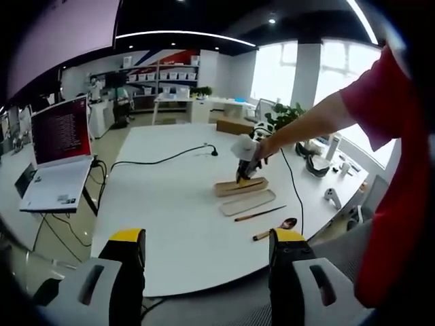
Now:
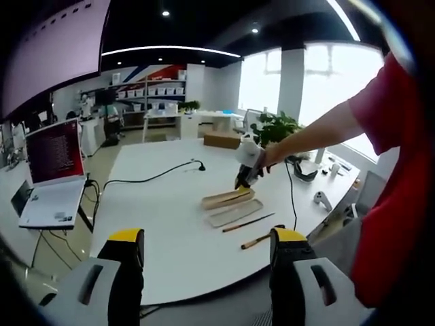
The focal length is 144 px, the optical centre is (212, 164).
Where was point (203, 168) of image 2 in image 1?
[216, 153]
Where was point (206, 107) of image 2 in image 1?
[218, 94]
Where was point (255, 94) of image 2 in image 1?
[268, 84]
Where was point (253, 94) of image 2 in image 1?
[266, 84]
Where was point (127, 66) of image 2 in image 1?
[139, 50]
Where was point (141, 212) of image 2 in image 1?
[149, 195]
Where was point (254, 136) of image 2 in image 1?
[268, 125]
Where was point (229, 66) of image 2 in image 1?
[243, 54]
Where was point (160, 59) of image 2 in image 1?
[173, 44]
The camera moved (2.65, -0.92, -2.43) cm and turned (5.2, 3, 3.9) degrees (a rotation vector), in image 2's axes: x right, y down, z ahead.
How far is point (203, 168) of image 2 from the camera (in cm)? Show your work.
In image 1: (216, 153)
Lens distortion: small
Corrected for the turn = (216, 153) rotated by (-5.2, -3, -3.9) degrees = (208, 166)
Shift in x = 208 - 203 = 5 px, too small to triangulate
Estimated depth: about 80.7 cm
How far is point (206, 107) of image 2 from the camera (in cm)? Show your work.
In image 1: (218, 94)
Lens distortion: too large to triangulate
Estimated depth: about 586.2 cm
